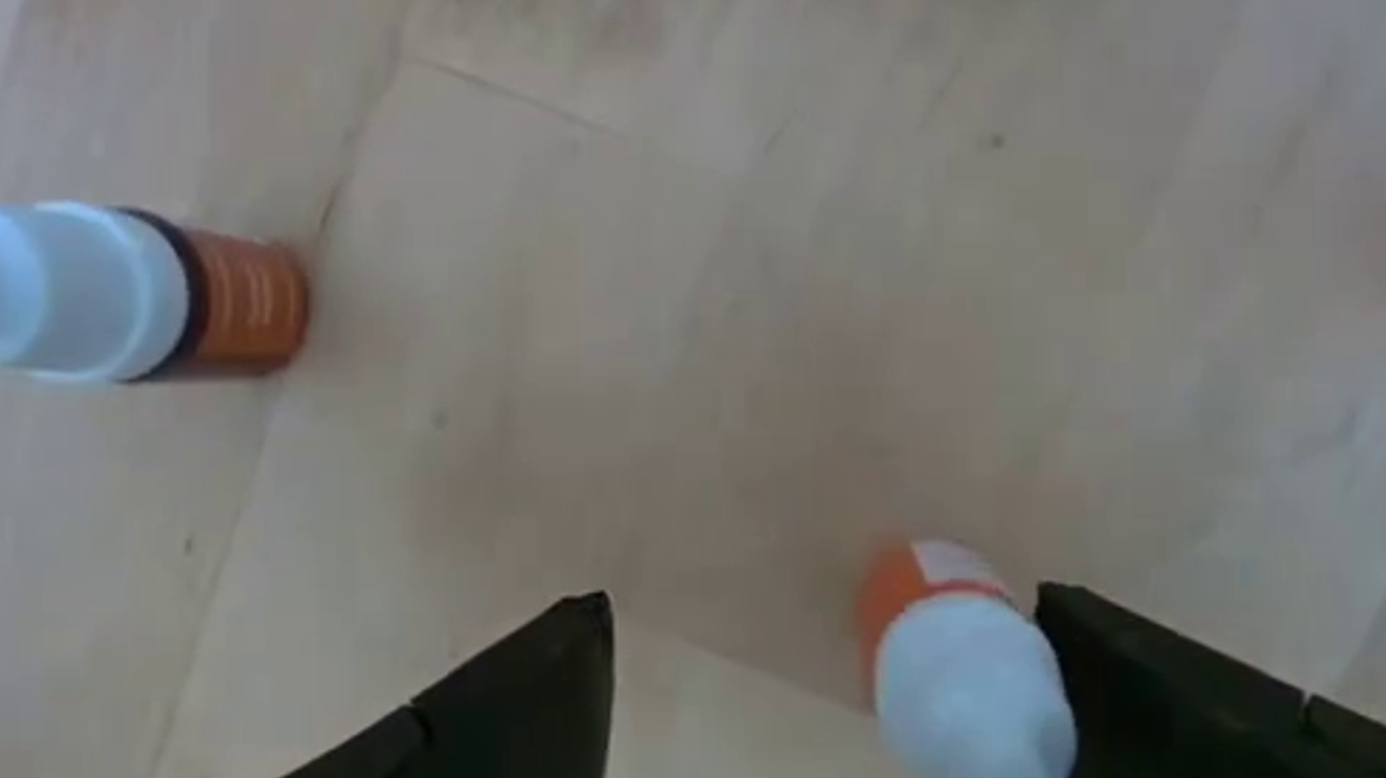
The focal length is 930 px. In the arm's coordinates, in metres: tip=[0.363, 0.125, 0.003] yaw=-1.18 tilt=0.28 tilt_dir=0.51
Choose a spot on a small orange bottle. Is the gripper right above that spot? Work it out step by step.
Small orange bottle: at (968, 676)
Where the gripper would land: (810, 596)
Error right in the image ≈ 0.011 m
Error up in the image ≈ 0.003 m
Image right, in the arm's axes = (cos(yaw), sin(yaw)) = (cos(-1.18), sin(-1.18)) = (0.381, -0.925)
Image up, in the arm's axes = (-sin(yaw), cos(yaw)) = (0.925, 0.381)
Move = error right * image right + error up * image up = 0.011 * (0.381, -0.925) + 0.003 * (0.925, 0.381) = (0.007, -0.009) m
New position = tip + move = (0.363, 0.125) + (0.007, -0.009) = (0.370, 0.116) m
Distance to move = sqrt(0.007^2 + (-0.009)^2) = 0.011 m
Lined up (within 0.02 m)? 0.011 < 0.02, so yes
